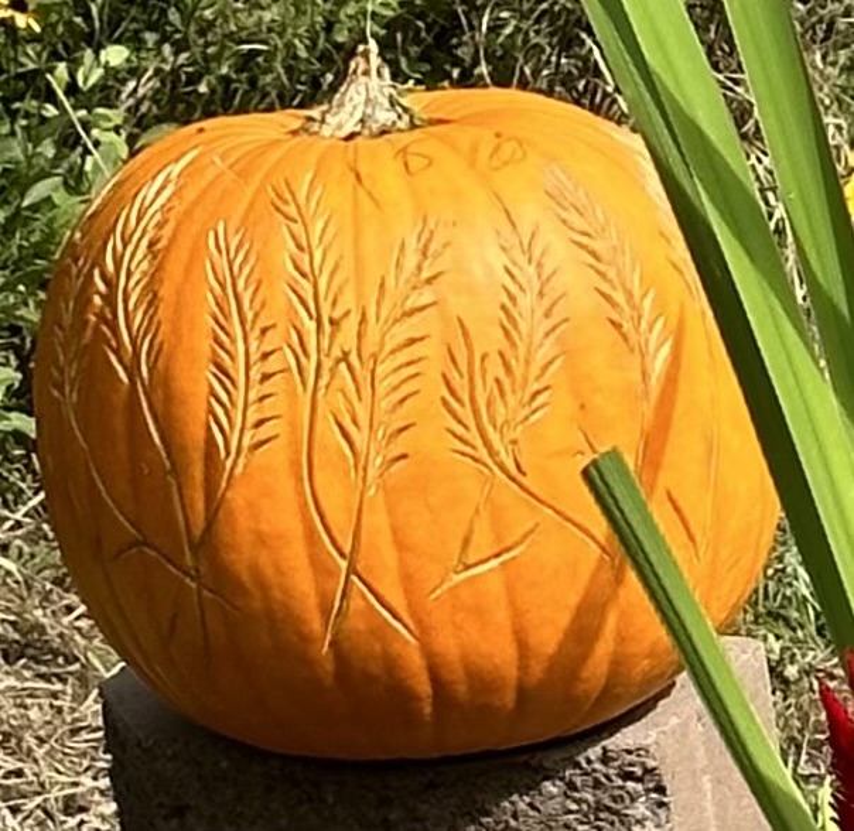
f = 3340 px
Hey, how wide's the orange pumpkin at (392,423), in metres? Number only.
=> 0.37
